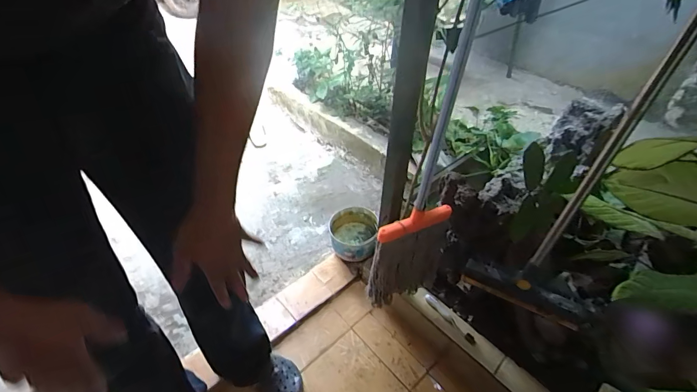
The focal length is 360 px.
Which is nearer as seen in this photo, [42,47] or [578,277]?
[42,47]

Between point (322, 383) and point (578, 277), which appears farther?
point (578, 277)

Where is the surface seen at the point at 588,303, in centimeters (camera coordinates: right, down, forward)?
(60.5, 27.0, 89.7)

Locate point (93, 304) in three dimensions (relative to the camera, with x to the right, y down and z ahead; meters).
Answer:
(-0.319, 0.136, 0.446)

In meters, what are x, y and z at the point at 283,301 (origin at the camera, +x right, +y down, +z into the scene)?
(-0.209, 0.339, 1.142)

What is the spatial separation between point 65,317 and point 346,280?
0.906 m

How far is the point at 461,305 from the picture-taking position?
3.659ft

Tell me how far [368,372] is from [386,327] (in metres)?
0.157

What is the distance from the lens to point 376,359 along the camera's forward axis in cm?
107.2

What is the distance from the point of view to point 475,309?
3.538 feet

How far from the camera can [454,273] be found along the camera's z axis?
3.586ft

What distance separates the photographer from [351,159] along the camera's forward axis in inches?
72.43

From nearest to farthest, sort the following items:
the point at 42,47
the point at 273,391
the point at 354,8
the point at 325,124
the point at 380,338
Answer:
the point at 42,47
the point at 273,391
the point at 380,338
the point at 354,8
the point at 325,124

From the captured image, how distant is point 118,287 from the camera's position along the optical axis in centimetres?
55.1

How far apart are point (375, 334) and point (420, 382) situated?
0.605 feet

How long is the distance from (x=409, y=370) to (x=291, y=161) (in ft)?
3.846

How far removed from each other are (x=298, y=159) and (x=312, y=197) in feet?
0.925

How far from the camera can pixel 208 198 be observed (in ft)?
1.541

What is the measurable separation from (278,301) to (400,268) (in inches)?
17.93

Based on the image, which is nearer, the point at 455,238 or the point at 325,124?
the point at 455,238

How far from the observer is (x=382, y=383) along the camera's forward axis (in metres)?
1.026

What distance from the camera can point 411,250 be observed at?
876 mm

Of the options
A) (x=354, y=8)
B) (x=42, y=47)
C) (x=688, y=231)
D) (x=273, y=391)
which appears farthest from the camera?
(x=354, y=8)
